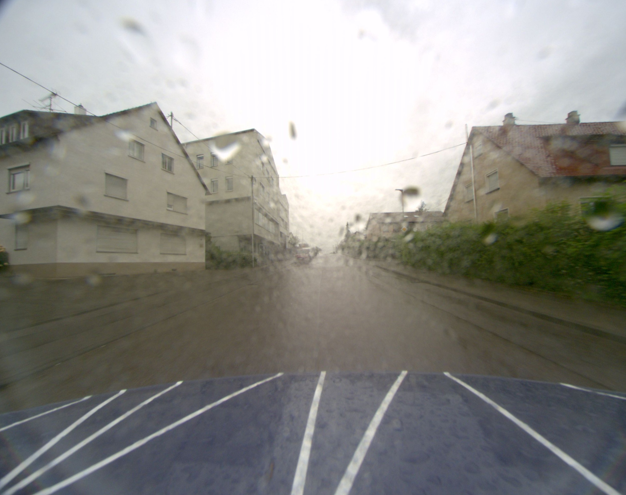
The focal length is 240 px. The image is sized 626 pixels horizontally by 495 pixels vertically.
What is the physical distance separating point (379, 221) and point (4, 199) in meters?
45.1

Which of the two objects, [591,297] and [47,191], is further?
[47,191]

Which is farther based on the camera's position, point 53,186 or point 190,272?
point 190,272

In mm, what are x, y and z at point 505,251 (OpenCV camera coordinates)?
(6525, 150, 7830)

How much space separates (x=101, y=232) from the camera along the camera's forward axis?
13902 millimetres

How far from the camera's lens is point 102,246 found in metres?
13.9

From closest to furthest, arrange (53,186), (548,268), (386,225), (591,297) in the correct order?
(591,297)
(548,268)
(53,186)
(386,225)

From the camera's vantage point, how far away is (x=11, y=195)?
13.4m

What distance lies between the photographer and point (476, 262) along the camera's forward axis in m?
9.26

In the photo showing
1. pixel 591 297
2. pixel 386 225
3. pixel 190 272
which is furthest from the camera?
pixel 386 225

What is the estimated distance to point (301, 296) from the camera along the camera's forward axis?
8.86 meters

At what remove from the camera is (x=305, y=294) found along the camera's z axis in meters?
9.07

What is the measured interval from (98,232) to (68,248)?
1625 mm

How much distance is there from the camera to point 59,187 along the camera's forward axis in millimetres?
12332

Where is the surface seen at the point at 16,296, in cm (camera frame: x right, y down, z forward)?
(-1017, 168, 873)

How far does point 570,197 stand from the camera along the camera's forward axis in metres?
11.3

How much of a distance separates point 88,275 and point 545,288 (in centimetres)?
1959

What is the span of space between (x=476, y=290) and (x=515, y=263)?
2560 mm

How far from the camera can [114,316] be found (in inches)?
260

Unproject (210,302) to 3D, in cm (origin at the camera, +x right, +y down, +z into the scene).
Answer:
(-351, 190, 842)

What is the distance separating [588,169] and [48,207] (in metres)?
27.0

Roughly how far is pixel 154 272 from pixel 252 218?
29.1 feet
